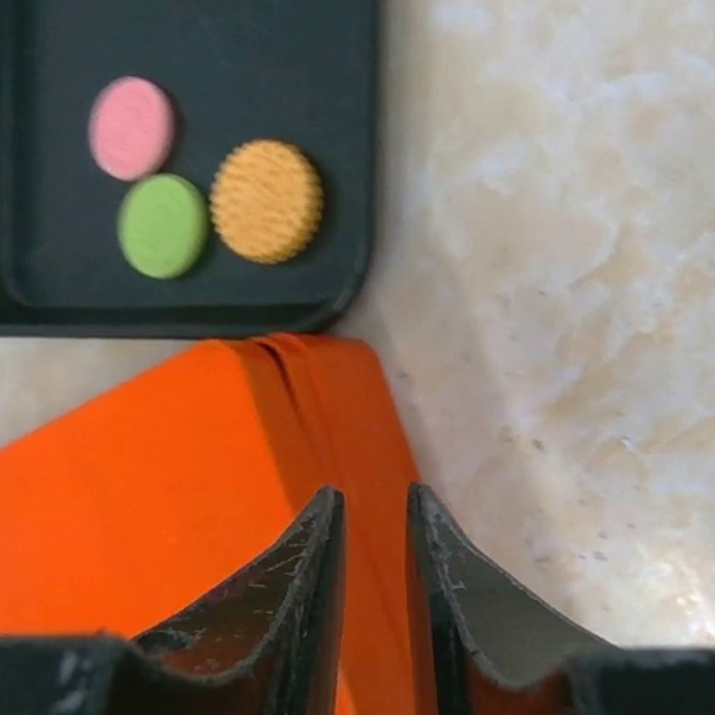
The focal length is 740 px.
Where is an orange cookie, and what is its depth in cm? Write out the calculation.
Location: (266, 199)
Opposite edges: (266, 141), (266, 263)
Apparent span = 263 − 141 = 122 px
Actual span ≈ 4.8 cm
Depth = focal length × actual span ÷ apparent span = 740 × 4.8 ÷ 122 = 29.1 cm
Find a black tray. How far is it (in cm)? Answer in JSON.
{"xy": [258, 55], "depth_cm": 30.3}
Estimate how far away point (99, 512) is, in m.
0.252
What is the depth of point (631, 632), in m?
0.245
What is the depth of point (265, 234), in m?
0.292
